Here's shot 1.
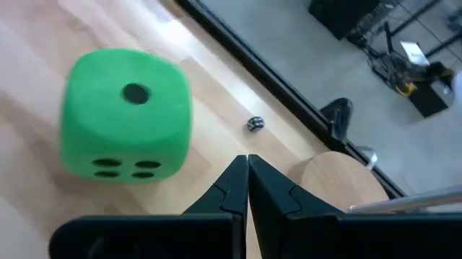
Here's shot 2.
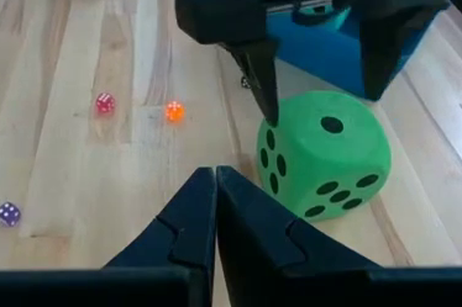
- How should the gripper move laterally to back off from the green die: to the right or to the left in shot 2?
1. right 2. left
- 2
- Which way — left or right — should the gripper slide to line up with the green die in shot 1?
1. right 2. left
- 2
